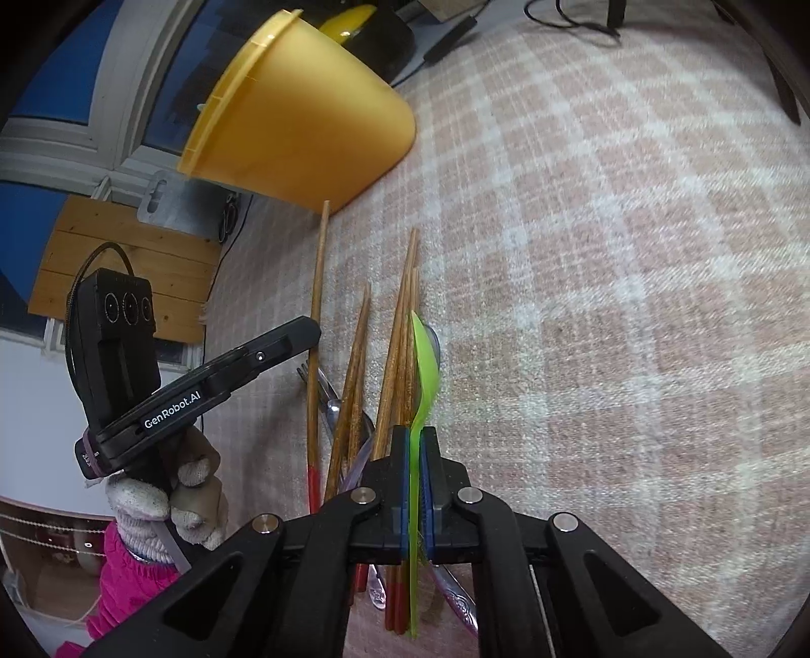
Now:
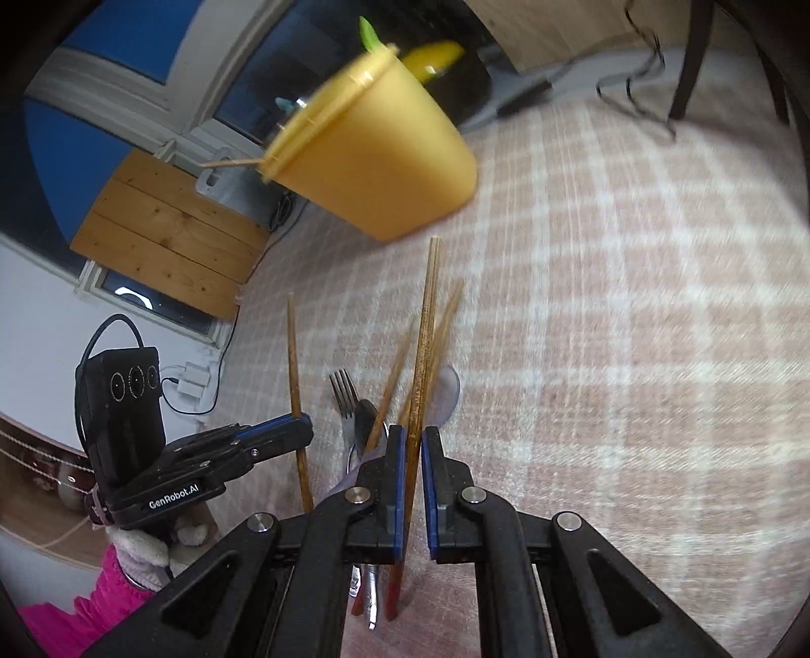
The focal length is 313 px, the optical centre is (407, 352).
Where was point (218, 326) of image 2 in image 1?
[190, 352]
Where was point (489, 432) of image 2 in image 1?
[489, 391]
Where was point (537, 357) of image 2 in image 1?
[527, 289]
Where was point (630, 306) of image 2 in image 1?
[621, 209]
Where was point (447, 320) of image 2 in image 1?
[409, 273]
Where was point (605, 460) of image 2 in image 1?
[640, 395]
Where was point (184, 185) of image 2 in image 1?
[126, 218]
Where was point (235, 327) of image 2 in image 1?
[205, 348]
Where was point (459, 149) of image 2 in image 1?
[389, 95]
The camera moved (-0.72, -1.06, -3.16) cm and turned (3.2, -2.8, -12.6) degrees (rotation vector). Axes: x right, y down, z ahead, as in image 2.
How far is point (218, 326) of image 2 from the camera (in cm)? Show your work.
Match in image 1: (190, 352)
Lens distortion: too large to triangulate
Depth by eye ≈ 61.7 cm
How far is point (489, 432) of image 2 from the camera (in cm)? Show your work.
Match in image 1: (489, 391)
Lens distortion: small
Without the rotation = (489, 391) rotated by (-3.2, 2.8, 12.6) degrees = (494, 429)
Parallax in x = 494 - 489 = 5 px, too small to triangulate
Depth by eye ≈ 16.4 cm
